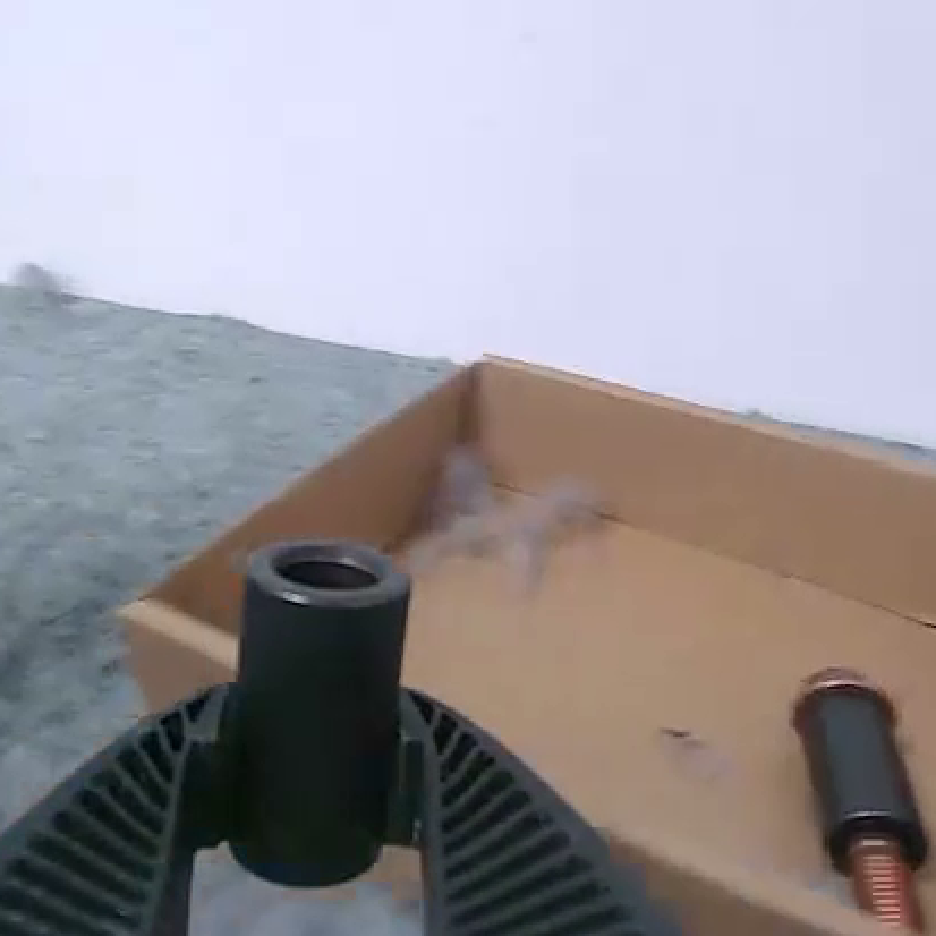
Prompt: Determine the physical width of the sleeve. (in inches) Return JSON.
Response: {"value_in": 0.7}

Prompt: From the camera, how far is the sleeve, in inches? Return JSON.
Response: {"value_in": 4.2}

Prompt: Before I go further, how long is the sleeve, in inches? Return JSON.
Response: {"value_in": 1.5}

